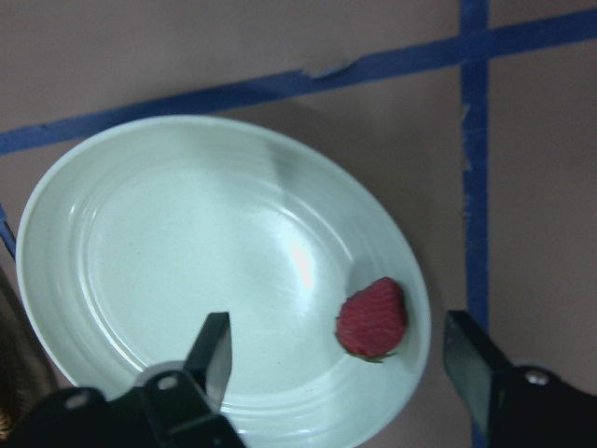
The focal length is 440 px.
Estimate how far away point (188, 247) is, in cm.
21.2
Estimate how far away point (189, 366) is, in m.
0.113
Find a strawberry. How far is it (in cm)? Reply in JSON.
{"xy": [371, 319], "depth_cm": 19.2}
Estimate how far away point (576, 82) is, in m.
0.159
